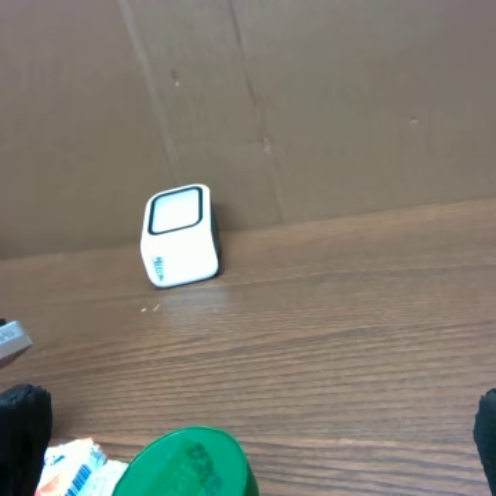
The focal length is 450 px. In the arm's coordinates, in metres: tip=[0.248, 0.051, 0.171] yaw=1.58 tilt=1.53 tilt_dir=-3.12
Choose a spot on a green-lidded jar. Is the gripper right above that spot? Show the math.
Green-lidded jar: at (193, 463)
Going straight down, the gripper lands: below the picture
Gap right in the picture ~ -0.055 m
Gap up in the picture ~ 0.067 m
Picture right, in the arm's axes = (cos(yaw), sin(yaw)) = (cos(1.58), sin(1.58)) = (-0.009, 1.000)
Picture up, in the arm's axes = (-sin(yaw), cos(yaw)) = (-1.000, -0.009)
Move = gap right * picture right + gap up * picture up = -0.055 * (-0.009, 1.000) + 0.067 * (-1.000, -0.009) = (-0.067, -0.056) m
New position = tip + move = (0.248, 0.051) + (-0.067, -0.056) = (0.181, -0.005) m
Length of the move = sqrt((-0.067)**2 + (-0.056)**2) = 0.087 m
Lined up (within 0.02 m)? 0.087 >= 0.02, so no
